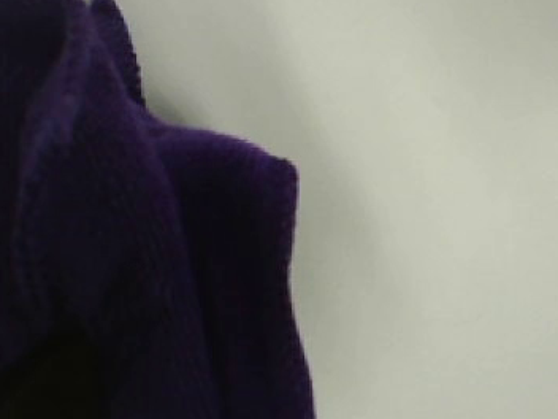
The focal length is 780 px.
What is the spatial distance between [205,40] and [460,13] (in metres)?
0.075

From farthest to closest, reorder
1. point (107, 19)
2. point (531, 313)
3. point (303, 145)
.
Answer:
1. point (531, 313)
2. point (303, 145)
3. point (107, 19)

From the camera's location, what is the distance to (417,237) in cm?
20.6

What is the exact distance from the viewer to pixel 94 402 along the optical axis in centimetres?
12.2

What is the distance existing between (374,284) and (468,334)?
0.109ft

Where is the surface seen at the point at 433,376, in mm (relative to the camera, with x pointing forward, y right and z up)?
(207, 41, -44)

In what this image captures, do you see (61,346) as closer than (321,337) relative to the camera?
Yes

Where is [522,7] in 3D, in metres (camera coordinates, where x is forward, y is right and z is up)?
(0.221, 0.070, 0.058)

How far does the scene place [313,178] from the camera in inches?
7.58

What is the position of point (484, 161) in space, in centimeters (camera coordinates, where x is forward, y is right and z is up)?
(21.5, 5.7, 1.3)

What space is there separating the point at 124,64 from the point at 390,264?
0.084 m

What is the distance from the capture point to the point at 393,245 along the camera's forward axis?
20.3cm

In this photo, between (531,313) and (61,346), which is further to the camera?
(531,313)

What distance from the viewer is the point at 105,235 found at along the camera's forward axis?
12.6cm

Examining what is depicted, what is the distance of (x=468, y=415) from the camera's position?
0.696ft

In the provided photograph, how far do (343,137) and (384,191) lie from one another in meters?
0.018

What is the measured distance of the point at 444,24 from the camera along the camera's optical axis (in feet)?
0.687

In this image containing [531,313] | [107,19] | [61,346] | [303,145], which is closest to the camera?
[61,346]

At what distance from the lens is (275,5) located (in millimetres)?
188

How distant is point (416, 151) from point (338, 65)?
3.2cm

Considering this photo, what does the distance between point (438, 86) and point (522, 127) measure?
31mm

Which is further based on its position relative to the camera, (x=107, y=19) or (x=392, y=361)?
(x=392, y=361)

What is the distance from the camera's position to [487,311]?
21.5 centimetres
